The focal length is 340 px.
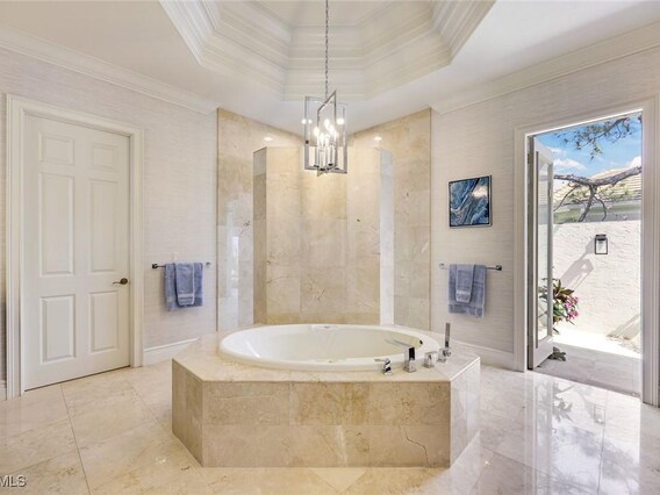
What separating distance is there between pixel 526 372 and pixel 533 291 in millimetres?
735

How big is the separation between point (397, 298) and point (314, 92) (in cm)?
246

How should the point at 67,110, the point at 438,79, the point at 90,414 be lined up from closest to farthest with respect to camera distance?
the point at 90,414
the point at 67,110
the point at 438,79

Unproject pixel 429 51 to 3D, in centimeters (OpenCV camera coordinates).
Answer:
(87, -172, 299)

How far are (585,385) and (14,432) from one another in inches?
162

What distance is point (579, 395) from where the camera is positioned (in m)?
2.65

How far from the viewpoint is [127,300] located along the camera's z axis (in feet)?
10.1

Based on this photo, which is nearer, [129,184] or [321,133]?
[321,133]

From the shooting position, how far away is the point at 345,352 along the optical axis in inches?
103

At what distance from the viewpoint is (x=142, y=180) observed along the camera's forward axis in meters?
3.06

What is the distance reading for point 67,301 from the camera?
9.00 ft

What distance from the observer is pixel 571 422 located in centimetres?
222

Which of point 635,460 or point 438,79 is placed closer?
point 635,460

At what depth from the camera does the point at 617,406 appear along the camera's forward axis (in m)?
2.46

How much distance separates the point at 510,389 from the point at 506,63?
8.82 ft

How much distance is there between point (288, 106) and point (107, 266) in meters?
2.42

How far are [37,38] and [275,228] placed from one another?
228 cm

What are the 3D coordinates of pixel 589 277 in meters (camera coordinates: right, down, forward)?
(3.65, 0.42, 4.88)

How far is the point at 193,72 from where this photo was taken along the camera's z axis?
2.98 meters

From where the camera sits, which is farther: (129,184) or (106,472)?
(129,184)

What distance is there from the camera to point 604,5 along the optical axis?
224cm

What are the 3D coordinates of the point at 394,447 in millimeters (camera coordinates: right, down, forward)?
(324, 1019, 1721)

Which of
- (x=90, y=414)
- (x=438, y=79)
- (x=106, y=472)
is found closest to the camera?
(x=106, y=472)
